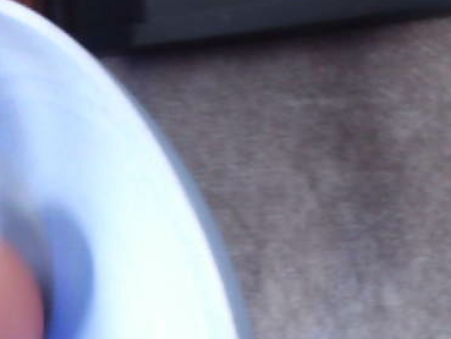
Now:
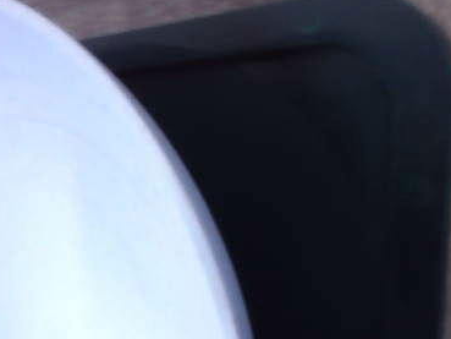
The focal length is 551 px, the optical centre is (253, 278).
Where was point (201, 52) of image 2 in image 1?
out of view
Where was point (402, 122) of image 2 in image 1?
out of view
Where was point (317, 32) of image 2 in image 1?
out of view
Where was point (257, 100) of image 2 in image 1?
out of view
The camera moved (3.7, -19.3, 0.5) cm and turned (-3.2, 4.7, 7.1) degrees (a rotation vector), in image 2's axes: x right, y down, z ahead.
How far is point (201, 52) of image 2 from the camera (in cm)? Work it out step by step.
Same point in image 1: out of view, so can't triangulate
Depth ≈ 13.0 cm
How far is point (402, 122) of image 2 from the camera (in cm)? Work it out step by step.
Same point in image 1: out of view, so can't triangulate
Depth ≈ 11.0 cm
